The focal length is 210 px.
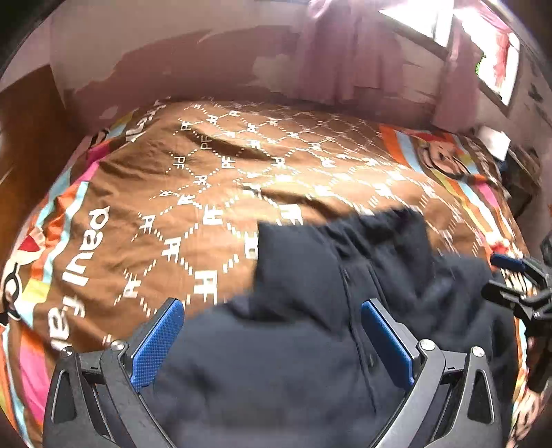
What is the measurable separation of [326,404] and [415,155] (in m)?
0.794

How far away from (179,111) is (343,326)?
0.577m

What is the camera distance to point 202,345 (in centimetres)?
14.7

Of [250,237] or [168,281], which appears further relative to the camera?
[250,237]

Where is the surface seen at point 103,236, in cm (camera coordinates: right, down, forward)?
(-30.5, -0.5, 29.5)

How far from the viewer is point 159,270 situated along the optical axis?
233 millimetres

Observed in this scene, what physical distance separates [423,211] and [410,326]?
8.21 inches

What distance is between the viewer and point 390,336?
7.4 cm

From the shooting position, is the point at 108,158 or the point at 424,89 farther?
the point at 424,89

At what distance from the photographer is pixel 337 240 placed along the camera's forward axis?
0.256 m

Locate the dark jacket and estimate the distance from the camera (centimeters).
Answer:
(296, 361), 14.7 centimeters

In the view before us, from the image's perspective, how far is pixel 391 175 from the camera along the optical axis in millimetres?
338

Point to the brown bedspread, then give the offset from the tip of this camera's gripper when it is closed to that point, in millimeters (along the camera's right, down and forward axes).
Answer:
[214,179], offset (-107, -145, 242)

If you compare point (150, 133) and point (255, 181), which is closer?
point (255, 181)

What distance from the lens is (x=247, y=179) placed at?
0.361 m

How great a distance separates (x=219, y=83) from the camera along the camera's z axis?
2.114ft

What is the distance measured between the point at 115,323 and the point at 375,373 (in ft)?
0.974

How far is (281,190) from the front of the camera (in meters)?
0.309

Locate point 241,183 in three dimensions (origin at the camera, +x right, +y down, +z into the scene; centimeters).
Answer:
(-5.0, -8.9, 32.9)
